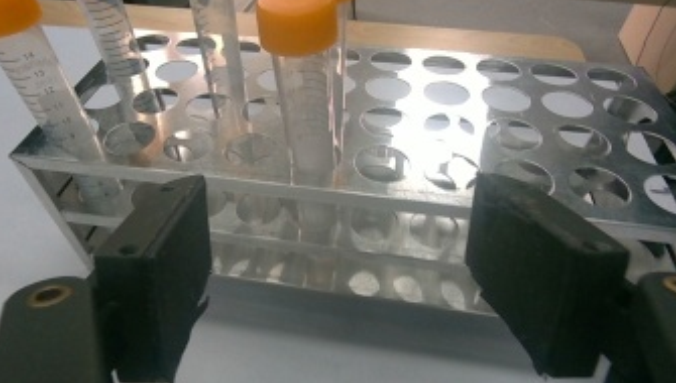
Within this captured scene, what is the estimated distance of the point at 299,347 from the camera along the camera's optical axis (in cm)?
18.0

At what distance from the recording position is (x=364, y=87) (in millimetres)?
183

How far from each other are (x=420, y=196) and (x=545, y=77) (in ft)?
0.350

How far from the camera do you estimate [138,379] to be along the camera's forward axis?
73mm

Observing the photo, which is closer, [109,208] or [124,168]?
[124,168]

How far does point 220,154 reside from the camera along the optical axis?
0.153 metres

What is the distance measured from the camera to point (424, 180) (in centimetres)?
14.7

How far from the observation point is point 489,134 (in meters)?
0.166

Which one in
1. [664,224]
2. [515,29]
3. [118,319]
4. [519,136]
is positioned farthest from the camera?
[515,29]

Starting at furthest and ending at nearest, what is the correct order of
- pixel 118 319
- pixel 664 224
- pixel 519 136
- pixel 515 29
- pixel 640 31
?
pixel 515 29, pixel 640 31, pixel 519 136, pixel 664 224, pixel 118 319

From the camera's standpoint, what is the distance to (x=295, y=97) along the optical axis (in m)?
0.127

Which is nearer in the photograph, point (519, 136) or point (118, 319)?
point (118, 319)

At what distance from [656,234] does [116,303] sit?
0.149 meters

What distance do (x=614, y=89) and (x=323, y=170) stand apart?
130mm

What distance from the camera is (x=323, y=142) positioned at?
140 mm

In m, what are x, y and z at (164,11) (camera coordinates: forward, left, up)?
(0.453, 0.182, 0.189)

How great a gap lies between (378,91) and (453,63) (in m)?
0.046

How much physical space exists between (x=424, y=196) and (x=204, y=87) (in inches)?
4.04

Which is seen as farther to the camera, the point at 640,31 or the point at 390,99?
the point at 640,31

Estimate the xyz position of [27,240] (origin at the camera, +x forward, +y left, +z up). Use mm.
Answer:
(213, 160, -25)

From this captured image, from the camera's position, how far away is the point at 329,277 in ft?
0.585

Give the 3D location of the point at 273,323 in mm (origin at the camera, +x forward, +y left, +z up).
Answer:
(187, 28, -57)
